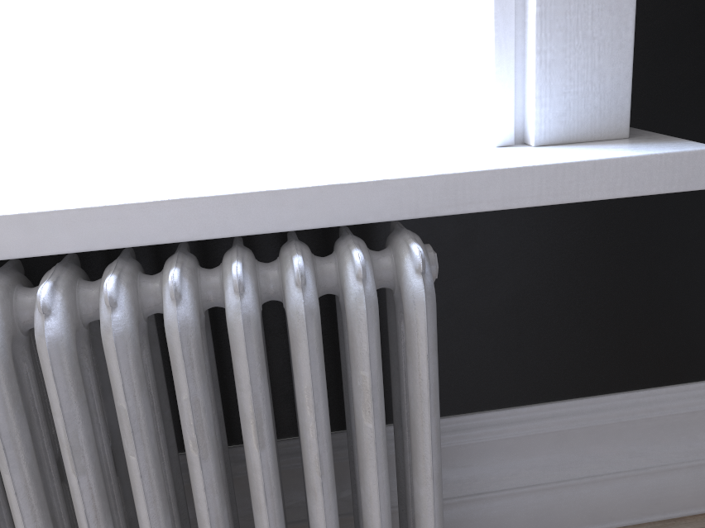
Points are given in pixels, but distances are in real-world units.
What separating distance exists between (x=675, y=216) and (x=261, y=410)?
96cm

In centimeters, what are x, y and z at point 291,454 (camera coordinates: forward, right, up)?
(152, -13, -40)

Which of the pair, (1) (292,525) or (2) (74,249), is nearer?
(2) (74,249)

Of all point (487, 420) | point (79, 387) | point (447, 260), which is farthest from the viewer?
point (487, 420)

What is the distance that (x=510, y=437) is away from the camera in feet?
5.17

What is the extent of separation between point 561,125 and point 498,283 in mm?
364

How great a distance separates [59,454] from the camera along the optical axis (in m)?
1.25

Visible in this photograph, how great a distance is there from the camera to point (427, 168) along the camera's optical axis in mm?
1148

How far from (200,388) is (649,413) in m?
1.05

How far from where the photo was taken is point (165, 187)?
114 centimetres

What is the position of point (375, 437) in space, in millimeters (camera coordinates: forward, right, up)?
(1109, 35, -265)

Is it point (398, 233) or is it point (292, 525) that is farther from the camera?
point (292, 525)

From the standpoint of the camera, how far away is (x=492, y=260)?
4.84ft

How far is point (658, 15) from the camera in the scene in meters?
1.38

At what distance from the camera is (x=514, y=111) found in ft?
4.21

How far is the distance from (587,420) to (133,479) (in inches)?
38.7

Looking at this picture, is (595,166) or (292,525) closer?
(595,166)

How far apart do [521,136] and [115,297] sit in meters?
0.75

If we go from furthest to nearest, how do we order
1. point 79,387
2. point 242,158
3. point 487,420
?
1. point 487,420
2. point 242,158
3. point 79,387

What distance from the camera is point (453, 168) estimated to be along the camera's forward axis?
1.13 m

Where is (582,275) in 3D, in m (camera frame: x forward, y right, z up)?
(1.51, 0.48, -0.02)

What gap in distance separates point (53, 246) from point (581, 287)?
102 centimetres

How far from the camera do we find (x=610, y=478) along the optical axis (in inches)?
64.3
